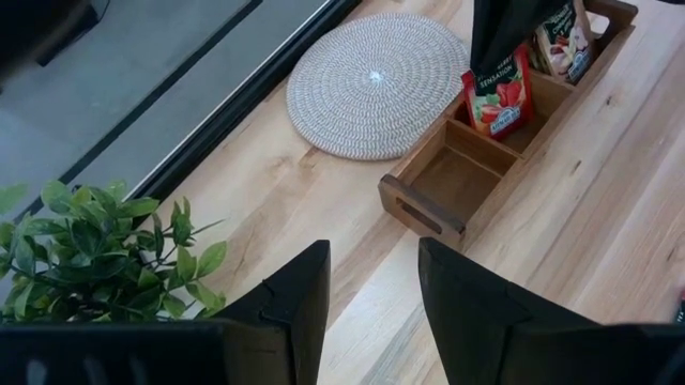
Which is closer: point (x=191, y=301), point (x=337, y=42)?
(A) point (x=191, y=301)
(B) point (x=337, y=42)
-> (A) point (x=191, y=301)
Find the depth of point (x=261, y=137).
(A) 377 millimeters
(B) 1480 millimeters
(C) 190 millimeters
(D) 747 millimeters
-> (A) 377 millimeters
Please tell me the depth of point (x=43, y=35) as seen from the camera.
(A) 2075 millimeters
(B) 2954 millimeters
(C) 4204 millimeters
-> (A) 2075 millimeters
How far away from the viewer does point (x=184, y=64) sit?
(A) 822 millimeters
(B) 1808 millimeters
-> (B) 1808 millimeters
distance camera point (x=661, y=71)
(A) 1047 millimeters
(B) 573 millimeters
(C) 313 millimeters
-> (C) 313 millimeters
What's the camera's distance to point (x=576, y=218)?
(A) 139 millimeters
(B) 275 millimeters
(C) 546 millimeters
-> (B) 275 millimeters
